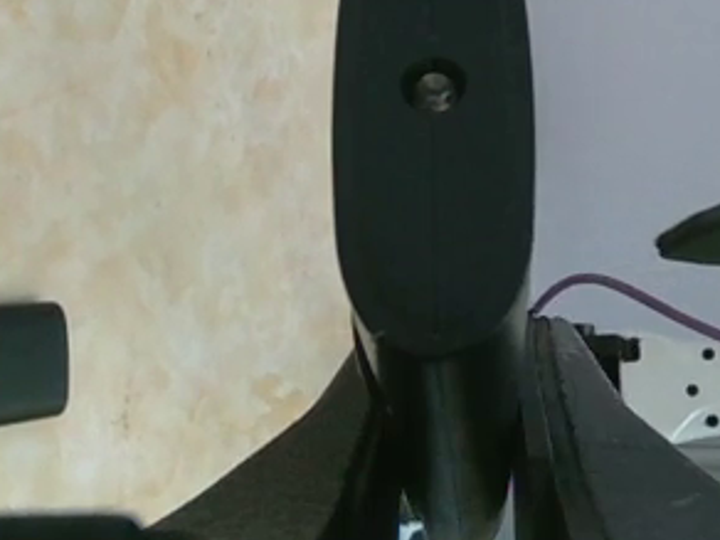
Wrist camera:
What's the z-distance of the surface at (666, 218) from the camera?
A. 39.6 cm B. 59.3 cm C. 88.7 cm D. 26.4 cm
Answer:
C
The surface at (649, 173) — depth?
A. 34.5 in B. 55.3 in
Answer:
A
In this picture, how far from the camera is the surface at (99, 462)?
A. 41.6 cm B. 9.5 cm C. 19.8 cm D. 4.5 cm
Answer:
A
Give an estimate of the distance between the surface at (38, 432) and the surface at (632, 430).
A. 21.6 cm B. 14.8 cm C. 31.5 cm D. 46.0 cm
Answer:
C
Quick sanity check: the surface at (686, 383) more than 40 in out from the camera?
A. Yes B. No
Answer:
B
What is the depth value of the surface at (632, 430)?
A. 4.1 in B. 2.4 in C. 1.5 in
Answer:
A
